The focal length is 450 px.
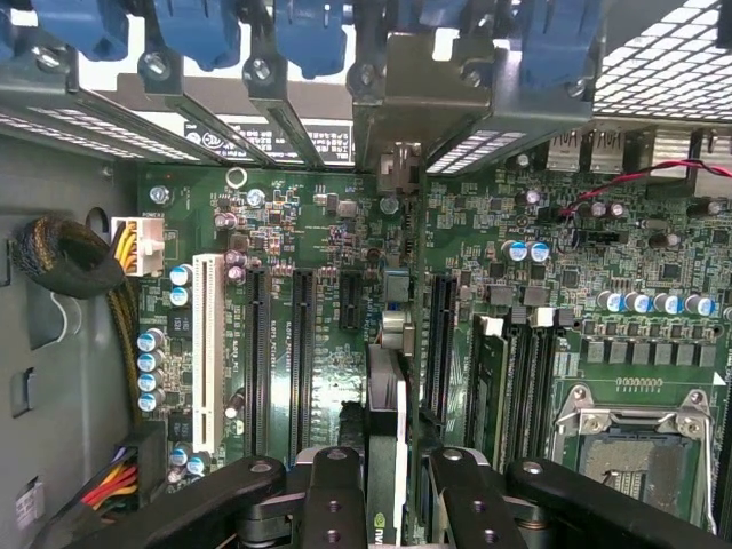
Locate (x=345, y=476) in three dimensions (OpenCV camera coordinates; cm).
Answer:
(-0.4, 4.2, 9.5)

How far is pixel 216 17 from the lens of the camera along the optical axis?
0.239 feet

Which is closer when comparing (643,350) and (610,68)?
(610,68)

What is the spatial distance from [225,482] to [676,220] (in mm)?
211

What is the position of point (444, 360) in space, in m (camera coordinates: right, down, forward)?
(0.035, 0.036, 0.201)

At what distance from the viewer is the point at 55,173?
0.15m

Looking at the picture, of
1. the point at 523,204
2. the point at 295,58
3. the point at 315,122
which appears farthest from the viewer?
the point at 523,204

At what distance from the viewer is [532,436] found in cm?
20.8

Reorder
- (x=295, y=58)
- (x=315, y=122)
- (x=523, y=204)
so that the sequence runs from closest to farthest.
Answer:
(x=295, y=58) < (x=315, y=122) < (x=523, y=204)

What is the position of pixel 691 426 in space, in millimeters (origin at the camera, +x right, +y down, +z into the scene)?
(152, 68, 207)

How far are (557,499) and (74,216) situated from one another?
0.18 meters

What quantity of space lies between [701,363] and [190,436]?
0.23 meters

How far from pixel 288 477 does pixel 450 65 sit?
0.308 ft

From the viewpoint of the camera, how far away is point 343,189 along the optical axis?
0.642ft

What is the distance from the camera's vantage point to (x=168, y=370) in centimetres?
20.2

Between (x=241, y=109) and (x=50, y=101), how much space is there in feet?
0.12

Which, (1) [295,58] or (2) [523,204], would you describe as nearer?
(1) [295,58]

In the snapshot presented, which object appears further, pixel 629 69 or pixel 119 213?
pixel 119 213

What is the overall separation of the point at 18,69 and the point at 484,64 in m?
0.09

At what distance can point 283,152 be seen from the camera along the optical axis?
16.0 cm

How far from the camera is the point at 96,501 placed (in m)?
0.16

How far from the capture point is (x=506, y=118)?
90 millimetres

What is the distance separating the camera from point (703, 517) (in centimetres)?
21.4
